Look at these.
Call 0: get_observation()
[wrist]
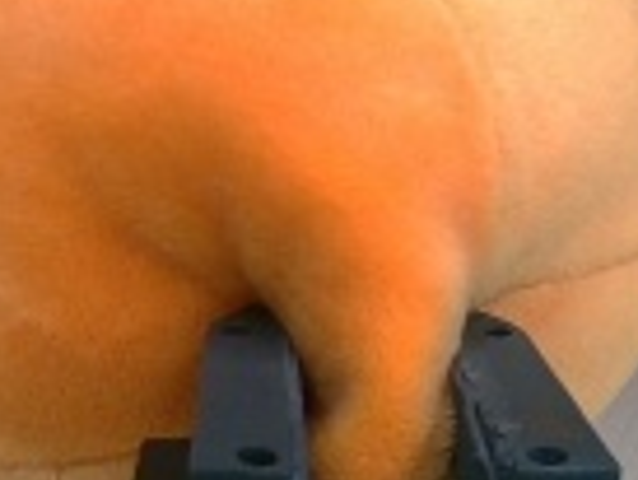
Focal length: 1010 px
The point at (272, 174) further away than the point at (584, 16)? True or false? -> False.
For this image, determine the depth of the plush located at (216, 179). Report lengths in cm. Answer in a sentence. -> The plush located at (216, 179) is at a depth of 9.2 cm.
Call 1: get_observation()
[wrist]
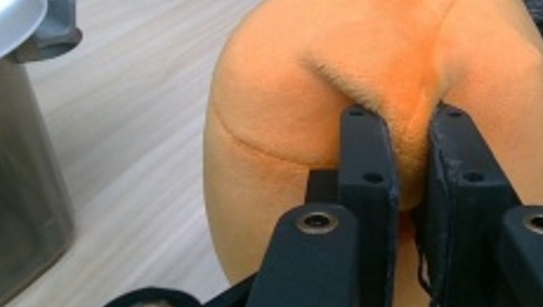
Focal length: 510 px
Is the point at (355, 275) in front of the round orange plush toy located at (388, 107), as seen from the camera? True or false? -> True.
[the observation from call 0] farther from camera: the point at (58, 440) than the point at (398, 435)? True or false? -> True.
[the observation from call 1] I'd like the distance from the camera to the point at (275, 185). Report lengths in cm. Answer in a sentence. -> The camera's distance to the point at (275, 185) comes out to 11.3 cm.
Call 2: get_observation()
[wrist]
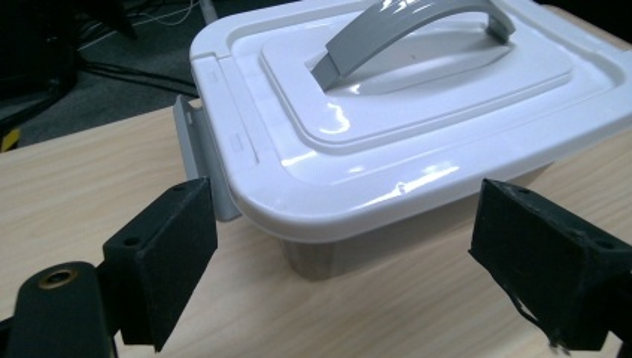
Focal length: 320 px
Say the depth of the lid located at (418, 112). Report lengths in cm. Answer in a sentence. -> The lid located at (418, 112) is at a depth of 16.0 cm.
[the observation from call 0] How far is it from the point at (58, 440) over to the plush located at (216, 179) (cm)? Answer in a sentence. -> A string stretched from the point at (58, 440) to the plush located at (216, 179) would measure 3.8 cm.
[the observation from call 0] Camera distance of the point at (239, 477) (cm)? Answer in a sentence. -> From where the picture was taken, the point at (239, 477) is about 7.4 cm away.
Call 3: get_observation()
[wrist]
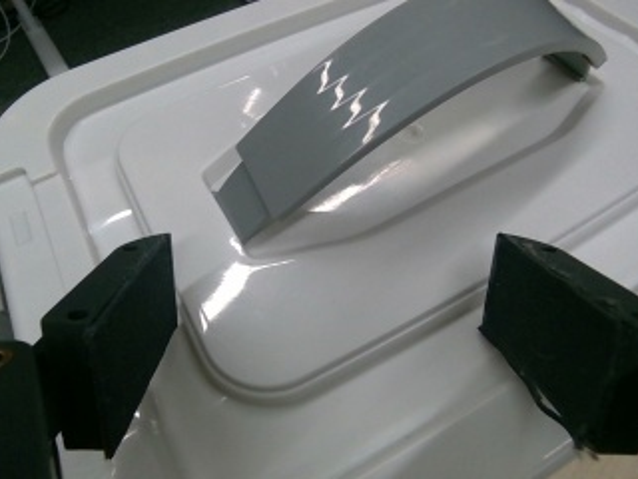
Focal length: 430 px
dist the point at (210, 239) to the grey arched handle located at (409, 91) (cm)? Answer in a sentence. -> From the point at (210, 239) to the grey arched handle located at (409, 91) it is 8.9 cm.
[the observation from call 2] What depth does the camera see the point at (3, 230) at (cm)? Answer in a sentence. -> The depth at the point at (3, 230) is 26.6 cm.
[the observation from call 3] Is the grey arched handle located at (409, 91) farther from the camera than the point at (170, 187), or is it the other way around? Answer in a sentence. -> Of the grey arched handle located at (409, 91) and the point at (170, 187), the one sitting further away is the point at (170, 187).
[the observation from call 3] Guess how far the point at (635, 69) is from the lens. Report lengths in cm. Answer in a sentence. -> The point at (635, 69) appears at a camera distance of 20.8 cm.
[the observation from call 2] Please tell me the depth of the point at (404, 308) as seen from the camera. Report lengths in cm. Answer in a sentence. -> The depth of the point at (404, 308) is 23.2 cm.
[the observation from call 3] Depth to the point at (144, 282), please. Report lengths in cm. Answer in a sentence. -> The image puts the point at (144, 282) at a depth of 8.7 cm.
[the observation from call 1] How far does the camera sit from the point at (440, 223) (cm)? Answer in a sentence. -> The estimated depth of the point at (440, 223) from the camera is 8.0 cm.
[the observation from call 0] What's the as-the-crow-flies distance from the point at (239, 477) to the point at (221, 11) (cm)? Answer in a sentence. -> distance from the point at (239, 477) to the point at (221, 11) is roughly 4.1 cm
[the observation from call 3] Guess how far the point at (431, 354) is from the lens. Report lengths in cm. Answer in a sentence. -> The distance from the camera to the point at (431, 354) is 12.3 cm.
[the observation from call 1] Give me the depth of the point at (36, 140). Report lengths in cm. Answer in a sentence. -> Relative to the camera, the point at (36, 140) sits at a depth of 22.6 cm.
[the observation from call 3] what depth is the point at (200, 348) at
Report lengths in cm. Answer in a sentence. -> The point at (200, 348) is at a depth of 12.4 cm.
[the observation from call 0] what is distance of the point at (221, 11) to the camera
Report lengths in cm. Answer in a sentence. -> Relative to the camera, the point at (221, 11) sits at a depth of 9.0 cm.
